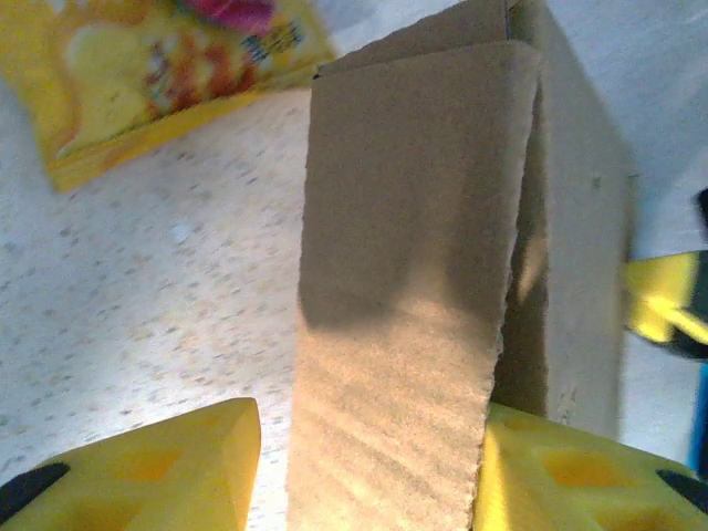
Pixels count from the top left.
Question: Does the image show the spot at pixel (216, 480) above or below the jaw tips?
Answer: In the image, the spot at pixel (216, 480) is below the jaw tips.

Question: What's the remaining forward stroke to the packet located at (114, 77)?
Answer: Approximately 0.079 m.

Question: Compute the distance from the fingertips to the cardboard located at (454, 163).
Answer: The fingertips are 0.057 m from the cardboard located at (454, 163).

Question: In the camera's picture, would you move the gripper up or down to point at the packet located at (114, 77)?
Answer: I'd say up.

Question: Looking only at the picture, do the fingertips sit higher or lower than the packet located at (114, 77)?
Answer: In the picture, the fingertips appear lower than the packet located at (114, 77).

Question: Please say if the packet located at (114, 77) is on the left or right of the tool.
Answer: Left!

